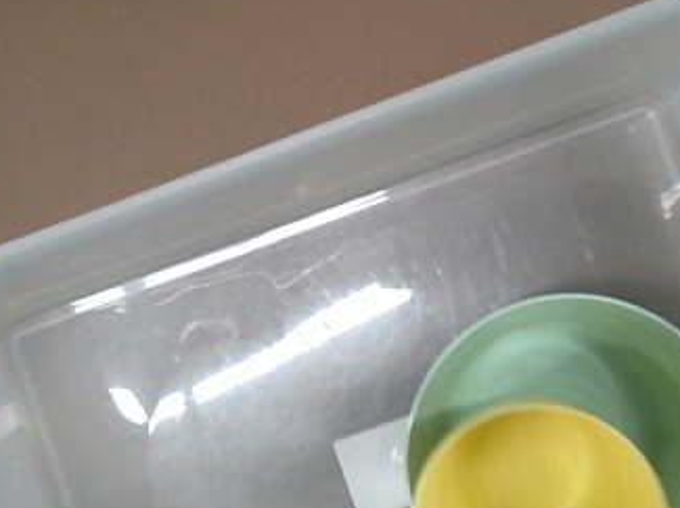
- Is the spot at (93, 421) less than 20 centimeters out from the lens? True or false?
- False.
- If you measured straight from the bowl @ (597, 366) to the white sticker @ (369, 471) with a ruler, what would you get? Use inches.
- I'd say 4.1 inches.
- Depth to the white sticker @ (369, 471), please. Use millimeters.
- Estimated at 335 millimeters.
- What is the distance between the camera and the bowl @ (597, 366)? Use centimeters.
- It's about 31.8 centimeters away.
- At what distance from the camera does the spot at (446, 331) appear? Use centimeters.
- Approximately 33.3 centimeters.
